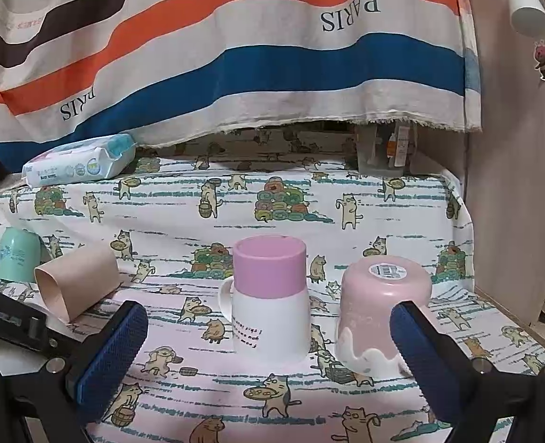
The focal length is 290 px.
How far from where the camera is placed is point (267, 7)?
31.5 centimetres

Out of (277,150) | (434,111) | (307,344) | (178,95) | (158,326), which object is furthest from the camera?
(277,150)

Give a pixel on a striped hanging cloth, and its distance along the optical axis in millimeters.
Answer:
(222, 17), 324 millimeters

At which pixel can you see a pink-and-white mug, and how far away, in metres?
(270, 302), 0.231 metres

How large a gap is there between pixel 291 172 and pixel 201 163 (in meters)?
0.159

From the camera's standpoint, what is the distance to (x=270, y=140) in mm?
539

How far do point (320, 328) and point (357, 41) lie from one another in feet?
1.207

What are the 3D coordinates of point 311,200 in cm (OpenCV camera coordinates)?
(5.4, -2.9, 40.6)

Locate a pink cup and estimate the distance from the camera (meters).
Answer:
(381,305), 0.211 meters

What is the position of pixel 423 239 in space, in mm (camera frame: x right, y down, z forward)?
(238, 29, 417)

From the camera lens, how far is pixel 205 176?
1.313 feet

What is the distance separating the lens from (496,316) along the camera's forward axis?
282 mm

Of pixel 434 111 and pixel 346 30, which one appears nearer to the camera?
pixel 434 111

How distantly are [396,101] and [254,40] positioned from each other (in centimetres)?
19.6

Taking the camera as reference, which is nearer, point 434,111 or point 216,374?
point 216,374

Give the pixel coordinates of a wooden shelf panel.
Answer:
[521,163]

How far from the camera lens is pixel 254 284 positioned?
23.0 centimetres

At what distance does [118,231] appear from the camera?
0.413 meters

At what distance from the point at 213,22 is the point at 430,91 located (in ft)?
1.027

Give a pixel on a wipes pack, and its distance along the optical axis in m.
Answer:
[80,163], 0.379 m

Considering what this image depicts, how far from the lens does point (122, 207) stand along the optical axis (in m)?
0.397

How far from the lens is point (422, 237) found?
41.6cm
